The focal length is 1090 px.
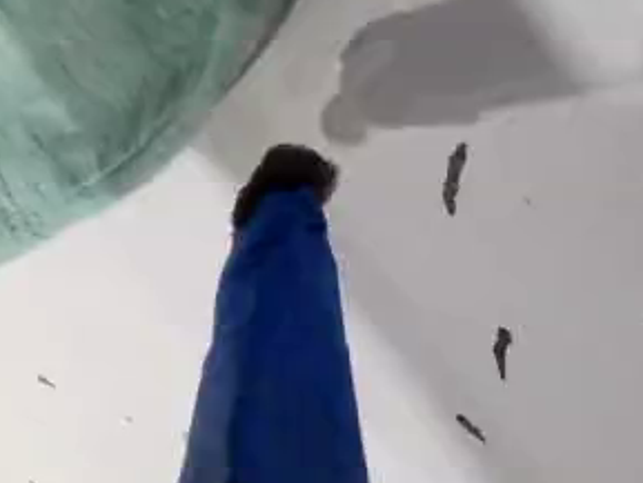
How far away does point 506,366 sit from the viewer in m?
0.17

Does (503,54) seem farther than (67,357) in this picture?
No

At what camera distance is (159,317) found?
0.19 meters

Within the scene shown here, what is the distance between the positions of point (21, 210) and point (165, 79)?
47mm

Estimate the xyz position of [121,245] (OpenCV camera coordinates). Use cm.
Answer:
(-3.4, 0.1, 18.5)

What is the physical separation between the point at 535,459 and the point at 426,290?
0.04 metres

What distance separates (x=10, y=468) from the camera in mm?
231

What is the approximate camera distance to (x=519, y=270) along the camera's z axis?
16.4 cm

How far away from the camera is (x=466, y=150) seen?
0.15 meters

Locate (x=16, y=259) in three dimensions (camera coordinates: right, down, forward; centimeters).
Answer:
(-5.5, 0.3, 19.4)

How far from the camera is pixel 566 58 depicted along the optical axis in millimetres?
144

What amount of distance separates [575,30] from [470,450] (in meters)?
0.08

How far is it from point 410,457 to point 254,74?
0.07m

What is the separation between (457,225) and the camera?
0.16m

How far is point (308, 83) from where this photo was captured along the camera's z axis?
0.514ft

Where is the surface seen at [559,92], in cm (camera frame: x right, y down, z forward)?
(3.1, -2.0, 14.6)

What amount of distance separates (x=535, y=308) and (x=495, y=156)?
0.086ft

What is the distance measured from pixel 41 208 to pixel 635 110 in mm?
98

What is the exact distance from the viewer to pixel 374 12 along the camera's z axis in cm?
14.8
